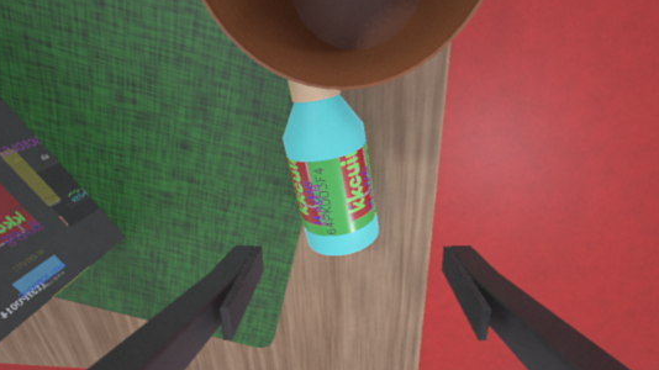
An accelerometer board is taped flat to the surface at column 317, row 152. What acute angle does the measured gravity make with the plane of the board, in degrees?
about 88 deg
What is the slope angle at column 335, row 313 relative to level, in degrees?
about 0 deg
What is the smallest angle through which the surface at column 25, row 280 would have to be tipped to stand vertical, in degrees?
about 0 deg
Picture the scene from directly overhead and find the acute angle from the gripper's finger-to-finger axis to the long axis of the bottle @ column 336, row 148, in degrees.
about 81 deg
